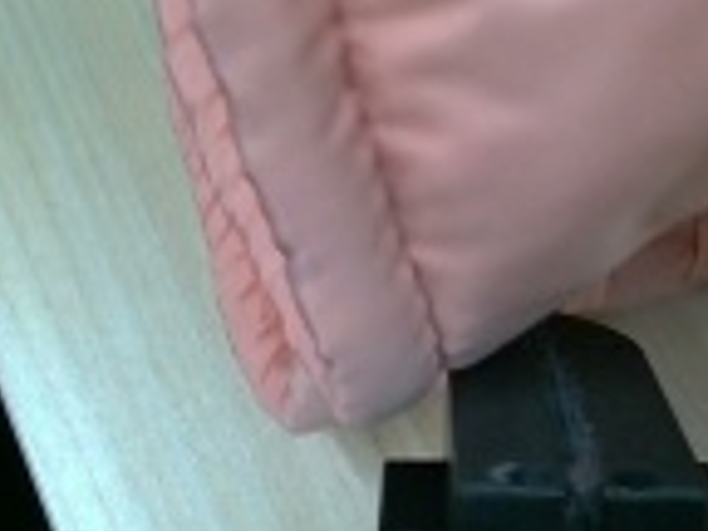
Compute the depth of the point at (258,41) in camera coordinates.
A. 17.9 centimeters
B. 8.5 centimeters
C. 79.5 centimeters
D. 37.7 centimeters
B.
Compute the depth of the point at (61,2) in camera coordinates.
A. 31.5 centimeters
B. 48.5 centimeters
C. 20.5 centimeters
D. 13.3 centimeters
C.
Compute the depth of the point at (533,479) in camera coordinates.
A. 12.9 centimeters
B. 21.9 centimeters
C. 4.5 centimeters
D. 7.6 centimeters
D.
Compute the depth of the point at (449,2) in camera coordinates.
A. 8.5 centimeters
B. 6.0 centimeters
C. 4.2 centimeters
A.
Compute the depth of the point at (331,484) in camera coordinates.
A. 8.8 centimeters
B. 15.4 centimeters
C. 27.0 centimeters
B.
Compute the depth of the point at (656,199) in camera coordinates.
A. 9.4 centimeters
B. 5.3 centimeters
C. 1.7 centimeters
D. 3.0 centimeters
A.
